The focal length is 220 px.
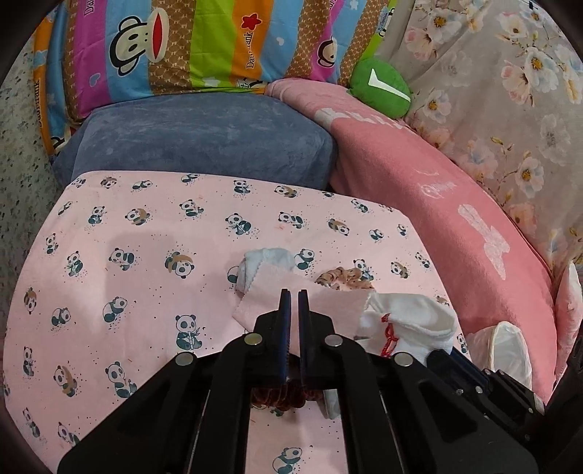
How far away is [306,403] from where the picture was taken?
16.4 centimetres

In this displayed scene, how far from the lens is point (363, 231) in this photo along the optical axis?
0.34m

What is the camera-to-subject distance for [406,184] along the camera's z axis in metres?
0.47

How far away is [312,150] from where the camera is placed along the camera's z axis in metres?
0.59

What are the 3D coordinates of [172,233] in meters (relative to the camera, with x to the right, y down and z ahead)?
(-0.148, -0.007, 0.238)

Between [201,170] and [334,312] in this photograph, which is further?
[201,170]

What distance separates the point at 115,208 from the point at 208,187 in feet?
0.48

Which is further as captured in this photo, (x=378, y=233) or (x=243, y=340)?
(x=378, y=233)

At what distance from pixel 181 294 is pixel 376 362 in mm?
191

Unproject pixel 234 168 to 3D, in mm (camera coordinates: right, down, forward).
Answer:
(-137, -155, 467)

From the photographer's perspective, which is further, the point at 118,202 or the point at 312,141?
the point at 312,141

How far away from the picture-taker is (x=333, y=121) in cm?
60.0

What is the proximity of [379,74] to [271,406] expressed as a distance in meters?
1.25

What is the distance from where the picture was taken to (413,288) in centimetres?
29.6

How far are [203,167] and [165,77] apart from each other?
1.351 ft

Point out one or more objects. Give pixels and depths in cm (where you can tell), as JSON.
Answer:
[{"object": "blue cushion", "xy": [204, 134], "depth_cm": 41.4}, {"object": "light blue cloth", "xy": [265, 259], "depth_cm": 20.3}, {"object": "thin pink cloth", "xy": [262, 306], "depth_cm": 18.9}, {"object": "panda-print sheet", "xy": [145, 291], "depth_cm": 18.4}, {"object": "pink blanket", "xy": [437, 190], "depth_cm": 47.1}, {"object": "white bag", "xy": [506, 346]}]

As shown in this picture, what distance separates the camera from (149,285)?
190 mm

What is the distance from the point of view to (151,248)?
216 mm
